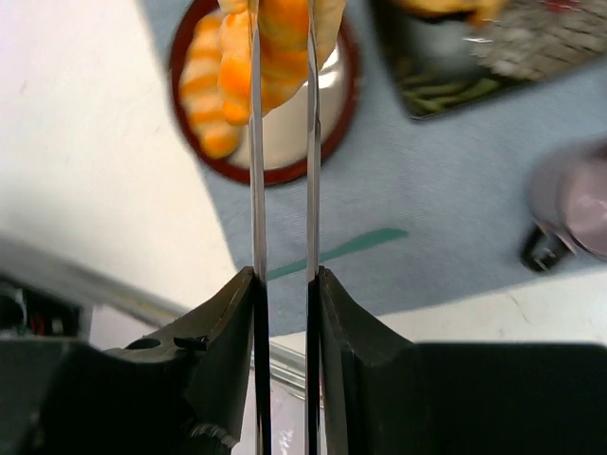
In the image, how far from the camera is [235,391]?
0.338 ft

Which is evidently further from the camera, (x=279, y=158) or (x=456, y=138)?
(x=279, y=158)

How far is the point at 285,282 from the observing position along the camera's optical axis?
420 mm

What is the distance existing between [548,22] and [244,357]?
350mm

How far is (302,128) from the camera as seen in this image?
372mm

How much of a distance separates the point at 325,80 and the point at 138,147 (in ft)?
0.778

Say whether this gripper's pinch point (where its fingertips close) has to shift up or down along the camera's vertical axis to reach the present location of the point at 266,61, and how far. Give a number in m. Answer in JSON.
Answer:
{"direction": "up", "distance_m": 0.104}

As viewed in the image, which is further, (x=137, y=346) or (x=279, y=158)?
(x=279, y=158)

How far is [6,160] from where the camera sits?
1.650ft

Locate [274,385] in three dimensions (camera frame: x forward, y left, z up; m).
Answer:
(0.451, 0.036, -0.186)

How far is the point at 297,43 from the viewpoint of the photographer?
7.06 inches

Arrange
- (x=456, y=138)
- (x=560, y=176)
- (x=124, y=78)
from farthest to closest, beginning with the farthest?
1. (x=124, y=78)
2. (x=456, y=138)
3. (x=560, y=176)

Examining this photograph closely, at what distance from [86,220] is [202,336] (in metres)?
0.485

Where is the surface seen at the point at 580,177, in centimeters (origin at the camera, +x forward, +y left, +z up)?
(31.6, -23.8, 4.8)

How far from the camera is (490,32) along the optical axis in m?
0.307

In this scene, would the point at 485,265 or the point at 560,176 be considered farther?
the point at 485,265

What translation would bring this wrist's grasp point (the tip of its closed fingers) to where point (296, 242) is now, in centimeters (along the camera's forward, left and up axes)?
(25.4, 0.2, 0.7)

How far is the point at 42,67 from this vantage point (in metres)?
0.454

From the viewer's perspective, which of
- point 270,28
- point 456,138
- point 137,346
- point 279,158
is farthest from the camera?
point 279,158

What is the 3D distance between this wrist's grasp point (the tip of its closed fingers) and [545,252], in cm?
22.9

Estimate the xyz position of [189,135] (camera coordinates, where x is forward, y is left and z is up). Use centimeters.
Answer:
(39.5, 12.2, 10.5)

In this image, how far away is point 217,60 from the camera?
0.345 meters

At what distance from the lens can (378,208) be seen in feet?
1.221

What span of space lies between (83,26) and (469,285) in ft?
1.687

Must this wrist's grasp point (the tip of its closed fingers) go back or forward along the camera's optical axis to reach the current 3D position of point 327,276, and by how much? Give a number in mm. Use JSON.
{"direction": "back", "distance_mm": 19}

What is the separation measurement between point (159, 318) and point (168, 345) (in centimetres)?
45.3

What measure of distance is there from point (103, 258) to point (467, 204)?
0.447 meters
